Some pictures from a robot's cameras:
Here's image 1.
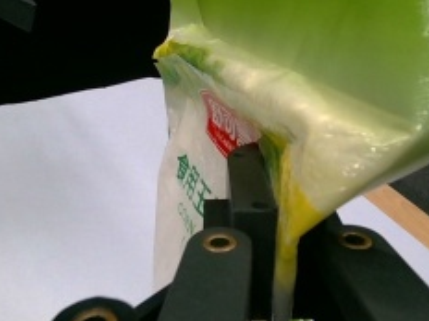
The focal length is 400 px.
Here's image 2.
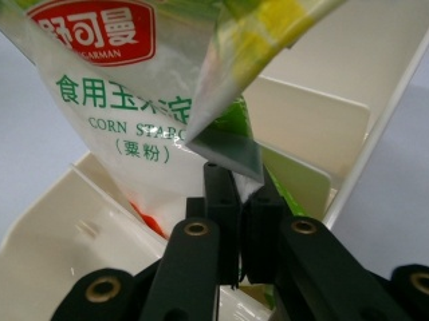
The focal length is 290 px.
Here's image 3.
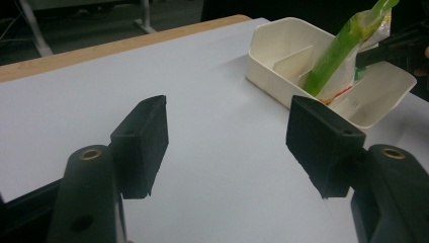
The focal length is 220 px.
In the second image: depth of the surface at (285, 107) 0.177 m
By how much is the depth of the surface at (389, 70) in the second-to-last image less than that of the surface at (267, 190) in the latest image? 0.089 m
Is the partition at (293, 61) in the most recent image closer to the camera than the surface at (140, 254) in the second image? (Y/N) N
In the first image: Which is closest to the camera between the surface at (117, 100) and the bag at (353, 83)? The bag at (353, 83)
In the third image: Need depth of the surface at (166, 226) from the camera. 0.216 m
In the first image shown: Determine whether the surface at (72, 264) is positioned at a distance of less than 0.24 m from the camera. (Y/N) N
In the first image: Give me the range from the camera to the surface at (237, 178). 0.088 m
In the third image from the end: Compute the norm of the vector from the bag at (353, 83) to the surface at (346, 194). 0.019 m
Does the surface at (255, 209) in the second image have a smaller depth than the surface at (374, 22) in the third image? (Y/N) Y
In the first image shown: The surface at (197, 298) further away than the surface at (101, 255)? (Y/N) N
